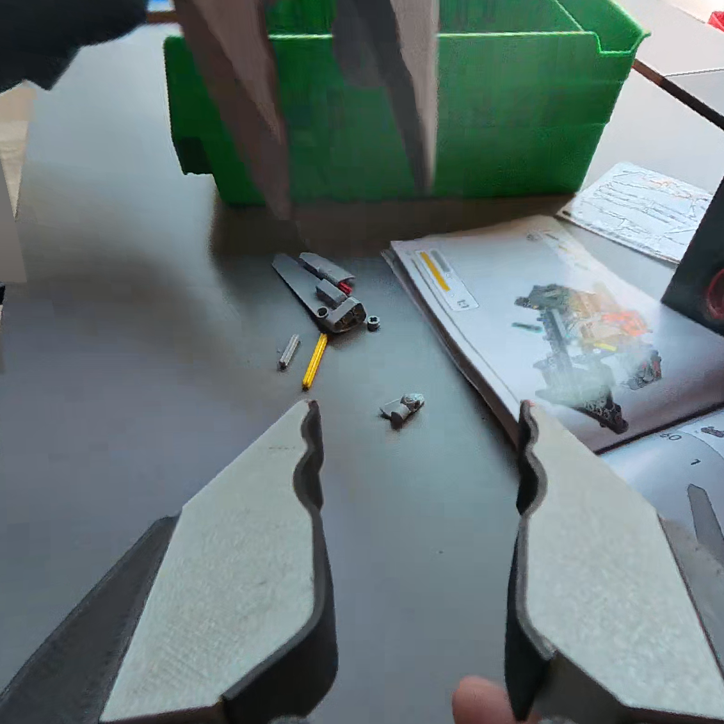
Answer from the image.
camera range to point (607, 265):
13.5 inches
range to point (600, 170):
17.0 inches
depth reading for point (190, 14):
7.0 inches
